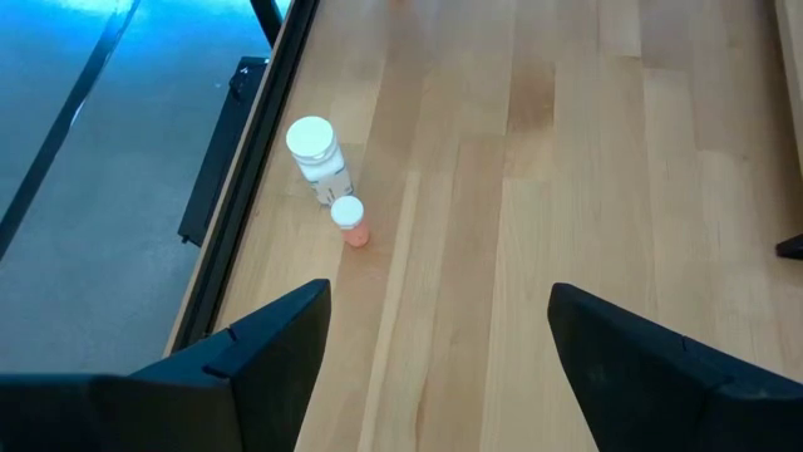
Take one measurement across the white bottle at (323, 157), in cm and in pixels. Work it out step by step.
Real span ≈ 3.5 cm
Edges: (301, 169), (339, 149)
Span in pixels = √((339 - 301)² + (169 - 149)²) = 43 px
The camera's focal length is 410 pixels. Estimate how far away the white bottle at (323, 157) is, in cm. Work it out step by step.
Depth = focal length · real span / span in pixels = 410 · 3.5 / 43 = 33.4 cm
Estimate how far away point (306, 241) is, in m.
0.386
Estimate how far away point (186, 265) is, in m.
1.247
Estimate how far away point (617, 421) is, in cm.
7.7
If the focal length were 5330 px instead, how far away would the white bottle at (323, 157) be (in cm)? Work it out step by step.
Depth = focal length · real span / span in pixels = 5330 · 3.5 / 43 = 433.8 cm
